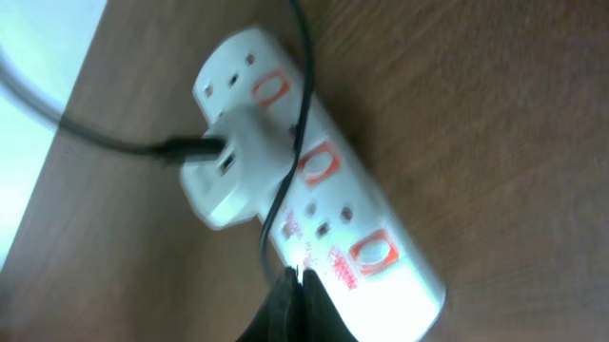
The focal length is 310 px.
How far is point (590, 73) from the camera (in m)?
0.122
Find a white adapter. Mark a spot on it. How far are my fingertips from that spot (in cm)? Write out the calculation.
Where the fingertips would meet: pixel (301, 283), depth ≈ 9.5 cm
White adapter: pixel (229, 183), depth ≈ 15.7 cm
Ahead = object depth - fingertip depth = 15.7 - 9.5 = 6.2 cm
Right of the fingertips ≈ -3.6 cm
Down from the fingertips ≈ -2.8 cm
Straight-line distance = sqrt(ahead^2 + right^2 + down^2) = sqrt(6.2^2 + (-3.6)^2 + (-2.8)^2) = 7.7 cm
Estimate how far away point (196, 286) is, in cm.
27.9
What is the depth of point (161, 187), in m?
0.301
